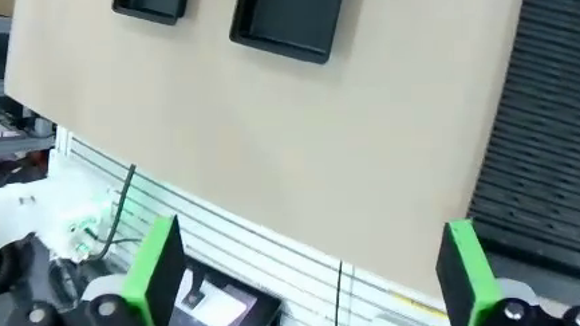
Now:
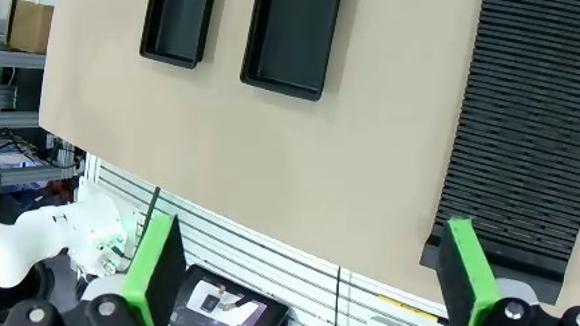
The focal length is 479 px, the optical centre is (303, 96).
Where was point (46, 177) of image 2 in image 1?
[23, 148]
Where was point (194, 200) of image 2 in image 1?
[175, 182]
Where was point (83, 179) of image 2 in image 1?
[54, 152]
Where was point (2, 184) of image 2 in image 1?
out of view
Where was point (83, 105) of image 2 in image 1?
[51, 69]
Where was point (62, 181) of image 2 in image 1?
[40, 152]
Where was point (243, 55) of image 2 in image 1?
[233, 10]
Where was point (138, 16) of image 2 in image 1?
out of view
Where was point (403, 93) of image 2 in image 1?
[430, 57]
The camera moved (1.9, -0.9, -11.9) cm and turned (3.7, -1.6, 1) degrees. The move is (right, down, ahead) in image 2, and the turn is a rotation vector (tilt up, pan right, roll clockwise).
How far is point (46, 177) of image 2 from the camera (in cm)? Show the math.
In image 1: (23, 148)
Lens distortion: too large to triangulate
Estimated depth ≈ 207.1 cm
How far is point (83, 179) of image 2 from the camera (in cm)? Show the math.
In image 1: (54, 152)
Lens distortion: too large to triangulate
Estimated depth ≈ 113.4 cm
